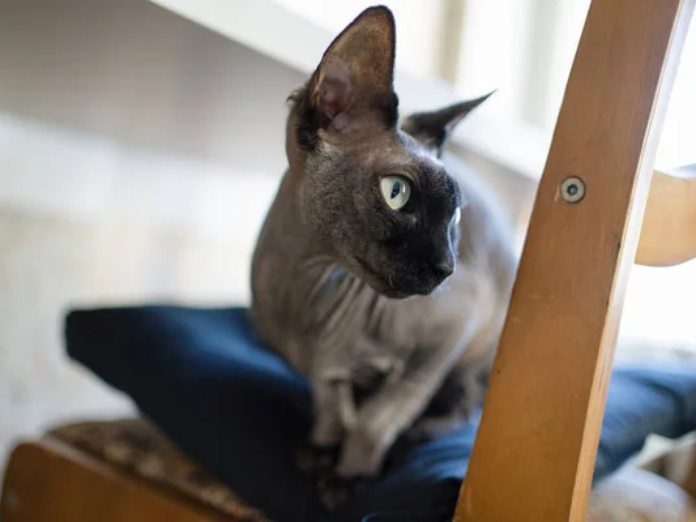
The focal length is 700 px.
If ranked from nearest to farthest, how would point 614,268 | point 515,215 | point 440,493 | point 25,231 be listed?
point 614,268 < point 440,493 < point 515,215 < point 25,231

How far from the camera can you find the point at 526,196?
103cm

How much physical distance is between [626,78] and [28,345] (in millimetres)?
1328

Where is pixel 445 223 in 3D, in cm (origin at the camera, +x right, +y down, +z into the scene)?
(9, -3, 61)

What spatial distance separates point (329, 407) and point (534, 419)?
1.09 feet

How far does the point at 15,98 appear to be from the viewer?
1.12m

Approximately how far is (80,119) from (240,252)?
67 centimetres

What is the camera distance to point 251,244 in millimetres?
1887

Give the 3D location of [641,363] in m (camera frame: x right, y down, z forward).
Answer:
(0.45, 0.16, 1.07)

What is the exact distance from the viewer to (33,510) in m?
0.90

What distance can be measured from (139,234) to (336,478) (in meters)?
1.06

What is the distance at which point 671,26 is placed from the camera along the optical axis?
0.47 m

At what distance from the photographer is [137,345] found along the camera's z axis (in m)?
0.94

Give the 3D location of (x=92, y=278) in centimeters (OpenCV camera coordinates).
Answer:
(-57, 4, 155)

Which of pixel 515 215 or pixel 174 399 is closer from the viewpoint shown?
pixel 174 399

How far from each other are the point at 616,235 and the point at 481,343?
422 mm

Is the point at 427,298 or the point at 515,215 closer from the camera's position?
the point at 427,298

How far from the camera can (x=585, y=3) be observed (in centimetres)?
56

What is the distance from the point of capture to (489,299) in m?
0.85

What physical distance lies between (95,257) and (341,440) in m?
0.96

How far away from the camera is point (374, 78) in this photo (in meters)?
0.58

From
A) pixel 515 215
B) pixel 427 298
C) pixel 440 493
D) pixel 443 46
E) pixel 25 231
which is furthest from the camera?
pixel 25 231

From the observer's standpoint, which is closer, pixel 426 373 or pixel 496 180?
pixel 426 373
